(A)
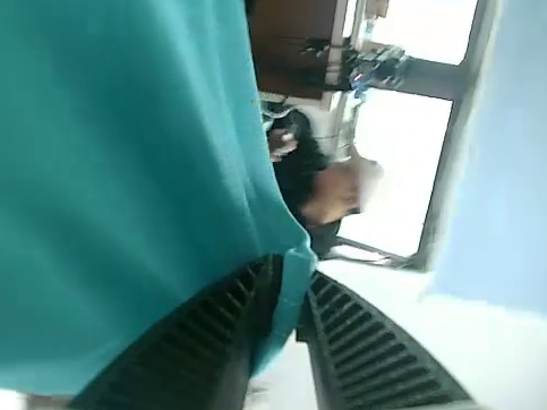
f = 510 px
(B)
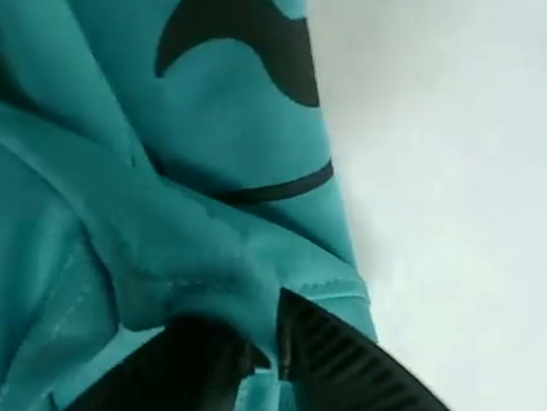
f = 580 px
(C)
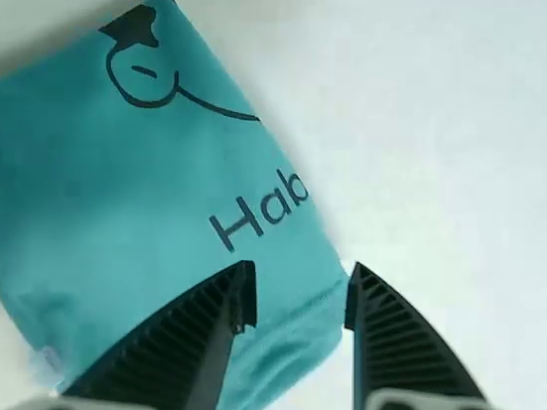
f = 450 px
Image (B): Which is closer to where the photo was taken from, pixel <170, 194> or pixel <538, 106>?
Pixel <170, 194>
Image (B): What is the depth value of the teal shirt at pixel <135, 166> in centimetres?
14 centimetres
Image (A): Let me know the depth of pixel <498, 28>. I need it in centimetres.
180 centimetres
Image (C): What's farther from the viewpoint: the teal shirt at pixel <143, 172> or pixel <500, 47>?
Pixel <500, 47>
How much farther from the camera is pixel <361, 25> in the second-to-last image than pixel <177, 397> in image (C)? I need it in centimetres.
6 centimetres
